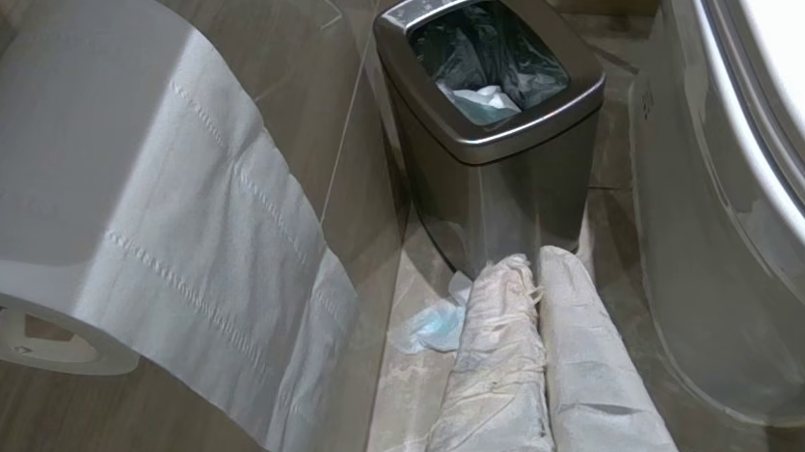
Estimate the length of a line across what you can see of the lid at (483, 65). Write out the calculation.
True size ≈ 18.3 cm
Edges: (409, 107), (563, 21)
Apparent size = √((563 − 409)² + (107 − 21)²) = 176 px
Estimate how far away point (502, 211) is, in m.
0.679
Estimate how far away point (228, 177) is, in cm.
22.1
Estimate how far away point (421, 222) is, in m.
0.816
